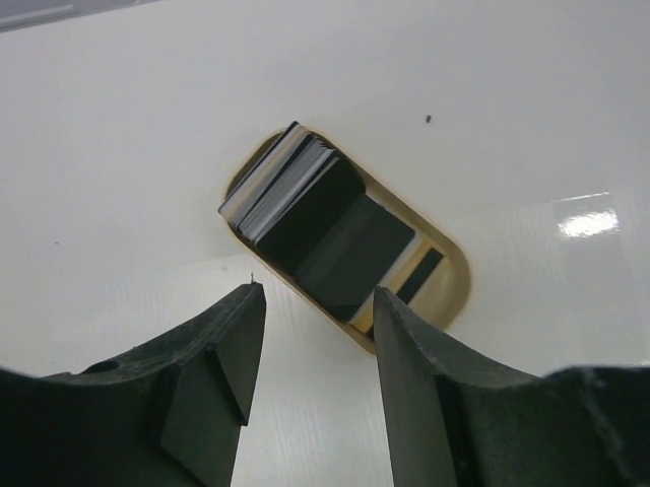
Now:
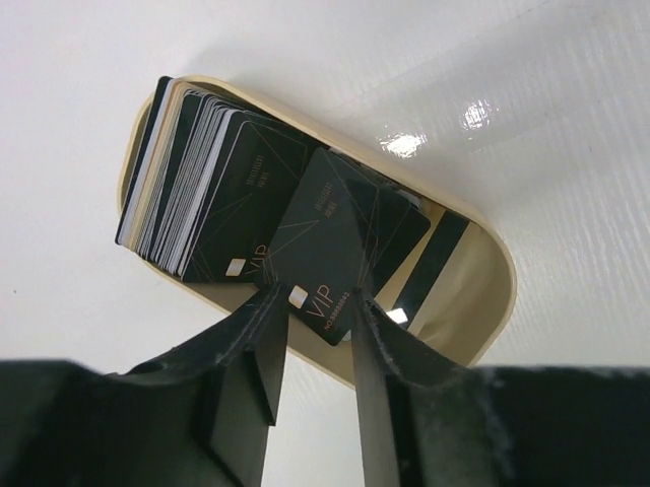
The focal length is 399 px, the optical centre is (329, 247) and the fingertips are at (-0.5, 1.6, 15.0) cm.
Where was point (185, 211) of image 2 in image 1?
[275, 203]
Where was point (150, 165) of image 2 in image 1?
[265, 168]
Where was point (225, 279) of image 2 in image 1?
[284, 254]
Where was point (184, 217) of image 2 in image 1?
[273, 207]
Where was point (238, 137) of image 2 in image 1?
[330, 165]
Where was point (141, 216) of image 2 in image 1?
[245, 198]
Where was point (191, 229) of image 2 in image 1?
[274, 216]
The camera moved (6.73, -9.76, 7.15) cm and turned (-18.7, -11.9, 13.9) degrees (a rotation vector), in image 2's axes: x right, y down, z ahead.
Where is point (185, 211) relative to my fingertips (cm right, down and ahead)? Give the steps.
Match in image 1: (275, 203)
Lens distortion: small
With the camera's turn undone = (275, 203) rotated by (18.7, 11.9, -13.9) degrees = (331, 69)
Parallax in x = 331 − 185 = 146 px
Pixels from centre = 331 − 329 = 2 px
Depth = (focal length × move right − pixels from centre × move ahead) / parallax = (399 × 6.73 − 2 × 7.15) / 146 = (2685.27 − 14.3) / 146 = 2670.97 / 146 = 18.3 cm
Right of the camera = (x − centre x) × depth / focal length = (185 − 329) × 18.3 / 399 = -6.6 cm
Down from the camera = (y − centre y) × depth / focal length = (211 − 247) × 18.3 / 399 = -1.7 cm
From the fingertips = (right, down, depth) − fingertips = (-6.6, -1.7, 18.3) − (-0.5, 1.6, 15.0) = (-6.1, -3.3, 3.3) cm
If I closed now, would that point be between the fingertips? no
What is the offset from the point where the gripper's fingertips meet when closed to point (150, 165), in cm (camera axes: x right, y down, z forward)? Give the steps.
Match in image 1: (265, 168)
Lens distortion: small
With the camera's turn undone = (265, 168) rotated by (18.7, 11.9, -13.9) degrees = (310, 32)
Parallax in x = 310 − 150 = 160 px
Pixels from centre = 310 − 329 = -19 px
Depth = (focal length × move right − pixels from centre × move ahead) / parallax = (399 × 6.73 − (-19) × 7.15) / 160 = (2685.27 − (-135.85)) / 160 = 2821.12 / 160 = 17.6 cm
Right of the camera = (x − centre x) × depth / focal length = (150 − 329) × 17.6 / 399 = -7.9 cm
Down from the camera = (y − centre y) × depth / focal length = (165 − 247) × 17.6 / 399 = -3.6 cm
From the fingertips = (right, down, depth) − fingertips = (-7.9, -3.6, 17.6) − (-0.5, 1.6, 15.0) = (-7.4, -5.2, 2.6) cm
If I closed now, would that point be between the fingertips? no
